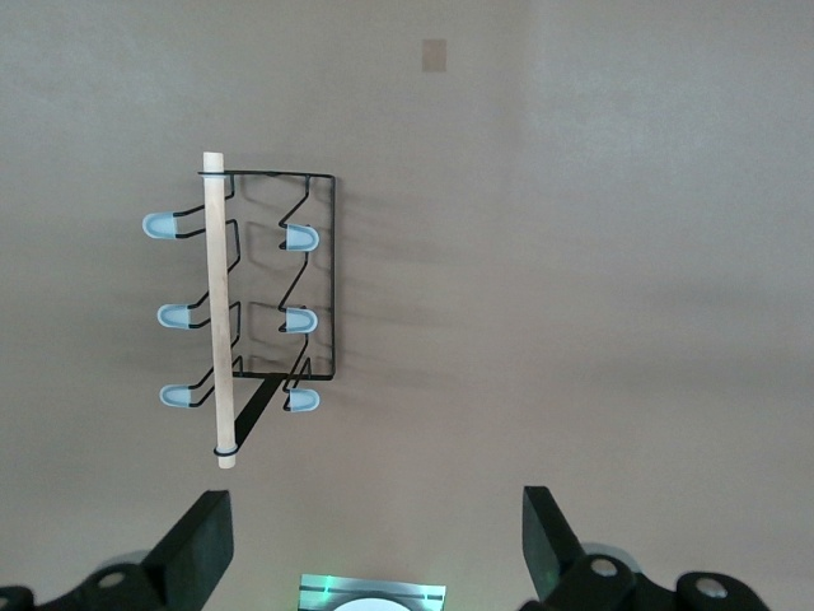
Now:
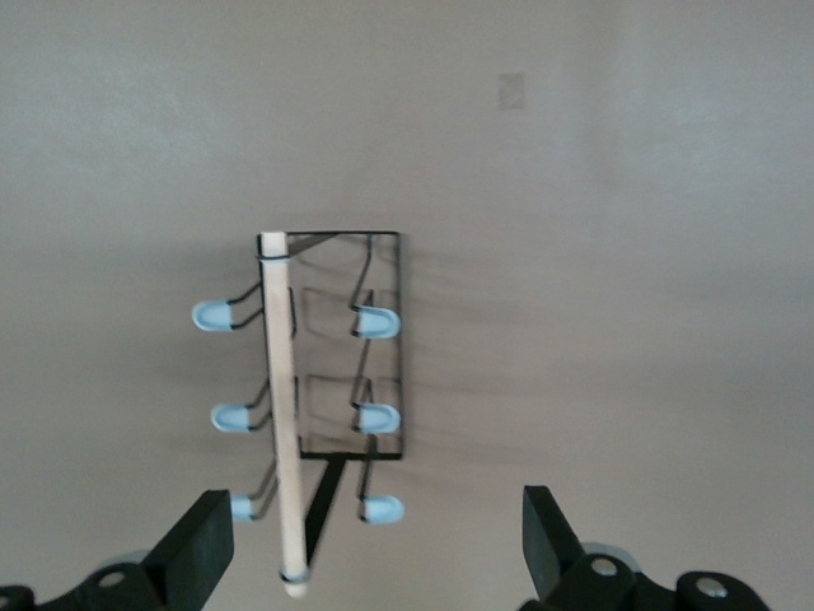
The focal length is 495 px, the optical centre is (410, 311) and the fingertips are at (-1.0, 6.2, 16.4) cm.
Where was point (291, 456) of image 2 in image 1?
[224, 346]
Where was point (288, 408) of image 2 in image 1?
[222, 304]
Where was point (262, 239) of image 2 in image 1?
[204, 158]
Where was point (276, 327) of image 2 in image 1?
[213, 232]
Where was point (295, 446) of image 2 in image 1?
[228, 341]
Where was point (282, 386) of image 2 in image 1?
[218, 283]
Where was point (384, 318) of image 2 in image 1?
[309, 236]
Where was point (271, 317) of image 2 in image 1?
[209, 223]
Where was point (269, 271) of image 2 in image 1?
[208, 185]
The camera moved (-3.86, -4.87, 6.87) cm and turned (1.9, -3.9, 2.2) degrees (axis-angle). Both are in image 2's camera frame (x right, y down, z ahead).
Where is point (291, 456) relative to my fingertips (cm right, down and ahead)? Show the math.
Match in image 1: (224, 346)
Lens distortion: small
With the camera's turn undone = (224, 346) rotated by (-1.9, 3.9, -2.2) degrees = (263, 368)
Disparity in y = 368 − 456 = -88 px
Pixels from centre = 368 − 311 = 57 px
Depth = (focal length × move down − pixels from centre × move ahead) ÷ disparity = (495 × (-4.87) − 57 × 6.87) ÷ (-88) = (-2410.65 − 391.59) ÷ (-88) = -2802.24 ÷ (-88) = 31.8 cm
Right of the camera = (x − centre x) × depth ÷ focal length = (291 − 410) × 31.8 ÷ 495 = -7.6 cm
Down from the camera = (y − centre y) × depth ÷ focal length = (456 − 311) × 31.8 ÷ 495 = 9.3 cm
From the fingertips = (right, down, depth) − fingertips = (-7.6, 9.3, 31.8) − (-1.0, 6.2, 16.4) = (-6.6, 3.1, 15.4) cm
Is that point where the fingertips would close? no
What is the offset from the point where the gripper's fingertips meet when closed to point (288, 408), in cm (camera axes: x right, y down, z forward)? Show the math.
Match in image 1: (222, 304)
Lens distortion: small
With the camera's turn undone = (222, 304) rotated by (-1.9, 3.9, -2.2) degrees = (260, 327)
Disparity in y = 327 − 408 = -81 px
Pixels from centre = 327 − 311 = 16 px
Depth = (focal length × move down − pixels from centre × move ahead) ÷ disparity = (495 × (-4.87) − 16 × 6.87) ÷ (-81) = (-2410.65 − 109.92) ÷ (-81) = -2520.57 ÷ (-81) = 31.1 cm
Right of the camera = (x − centre x) × depth ÷ focal length = (288 − 410) × 31.1 ÷ 495 = -7.7 cm
Down from the camera = (y − centre y) × depth ÷ focal length = (408 − 311) × 31.1 ÷ 495 = 6.1 cm
From the fingertips = (right, down, depth) − fingertips = (-7.7, 6.1, 31.1) − (-1.0, 6.2, 16.4) = (-6.7, -0.1, 14.7) cm
Is that point where the fingertips would close? no
